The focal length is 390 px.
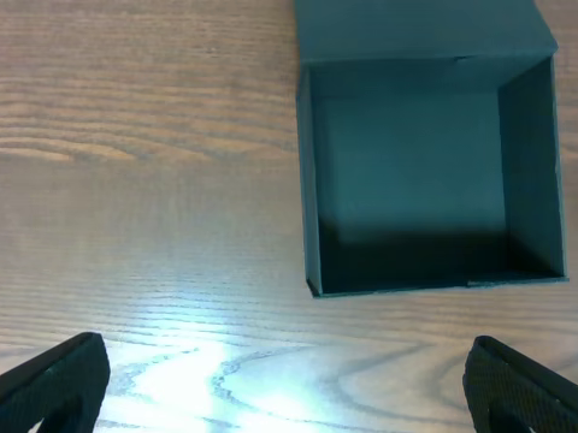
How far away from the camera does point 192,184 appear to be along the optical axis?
376mm

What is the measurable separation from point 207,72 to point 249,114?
0.058 metres

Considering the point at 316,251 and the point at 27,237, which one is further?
the point at 27,237

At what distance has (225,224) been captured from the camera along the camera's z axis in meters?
0.377

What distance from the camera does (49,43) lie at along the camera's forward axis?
1.220 feet

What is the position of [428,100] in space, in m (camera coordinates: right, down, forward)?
(0.135, -0.113, 0.382)

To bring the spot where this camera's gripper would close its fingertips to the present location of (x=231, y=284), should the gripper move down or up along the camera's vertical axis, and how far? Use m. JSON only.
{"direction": "down", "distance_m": 0.032}

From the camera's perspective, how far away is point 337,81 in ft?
1.100

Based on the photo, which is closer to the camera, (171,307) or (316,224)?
(316,224)

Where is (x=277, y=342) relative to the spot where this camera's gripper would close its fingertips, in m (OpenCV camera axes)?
(-0.009, 0.088, 0.283)

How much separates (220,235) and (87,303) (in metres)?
0.145

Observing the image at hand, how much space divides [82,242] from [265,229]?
177mm

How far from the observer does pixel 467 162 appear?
38.3 centimetres

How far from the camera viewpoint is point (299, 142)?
0.374 metres

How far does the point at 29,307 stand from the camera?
1.218 ft

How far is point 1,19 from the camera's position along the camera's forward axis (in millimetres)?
370

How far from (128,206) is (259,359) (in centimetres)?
19.5

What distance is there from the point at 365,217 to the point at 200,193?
0.161 m

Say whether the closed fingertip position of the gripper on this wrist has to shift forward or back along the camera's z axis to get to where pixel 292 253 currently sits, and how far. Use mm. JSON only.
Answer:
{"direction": "forward", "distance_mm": 283}

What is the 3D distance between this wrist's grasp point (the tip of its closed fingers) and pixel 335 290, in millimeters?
222

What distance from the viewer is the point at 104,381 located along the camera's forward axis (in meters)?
0.096

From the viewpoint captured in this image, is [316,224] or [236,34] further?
[236,34]

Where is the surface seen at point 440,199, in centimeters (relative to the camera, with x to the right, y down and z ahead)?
(14.7, -1.7, 38.2)

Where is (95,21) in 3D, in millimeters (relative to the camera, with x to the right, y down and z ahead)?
(-187, -190, 373)

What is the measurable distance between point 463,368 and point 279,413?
0.604ft
